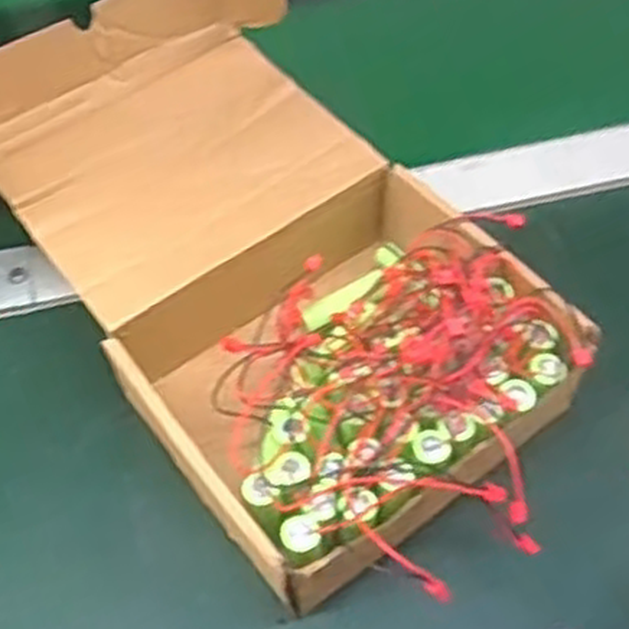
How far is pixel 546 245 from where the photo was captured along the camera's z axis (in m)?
0.51

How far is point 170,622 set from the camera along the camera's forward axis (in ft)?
1.20

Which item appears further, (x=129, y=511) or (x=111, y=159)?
(x=111, y=159)

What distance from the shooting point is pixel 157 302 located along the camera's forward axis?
1.293 feet

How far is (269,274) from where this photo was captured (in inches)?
16.63

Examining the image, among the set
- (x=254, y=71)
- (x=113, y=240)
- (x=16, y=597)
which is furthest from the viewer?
(x=254, y=71)

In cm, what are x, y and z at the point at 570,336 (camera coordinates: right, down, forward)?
(10.5, 0.9, 37.8)

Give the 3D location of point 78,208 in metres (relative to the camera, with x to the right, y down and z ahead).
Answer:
(-0.115, -0.052, 0.426)

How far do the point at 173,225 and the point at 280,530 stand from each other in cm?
16.1

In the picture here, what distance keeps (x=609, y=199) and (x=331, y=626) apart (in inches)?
11.05

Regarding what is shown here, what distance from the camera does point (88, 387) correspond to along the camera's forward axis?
1.394 ft

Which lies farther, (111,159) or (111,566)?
(111,159)

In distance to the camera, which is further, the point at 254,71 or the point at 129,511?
the point at 254,71

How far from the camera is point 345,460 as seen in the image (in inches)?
13.84

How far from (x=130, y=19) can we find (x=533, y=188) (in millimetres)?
242

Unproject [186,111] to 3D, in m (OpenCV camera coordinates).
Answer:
(-0.068, -0.108, 0.465)

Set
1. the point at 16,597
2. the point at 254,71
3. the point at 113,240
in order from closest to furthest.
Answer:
the point at 16,597 < the point at 113,240 < the point at 254,71

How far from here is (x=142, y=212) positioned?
431 millimetres

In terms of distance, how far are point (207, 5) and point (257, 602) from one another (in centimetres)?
30.6

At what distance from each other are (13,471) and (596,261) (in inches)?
12.61

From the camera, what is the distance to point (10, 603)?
0.38 m

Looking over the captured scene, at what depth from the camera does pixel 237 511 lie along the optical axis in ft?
1.10

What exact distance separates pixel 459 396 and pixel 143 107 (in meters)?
0.23
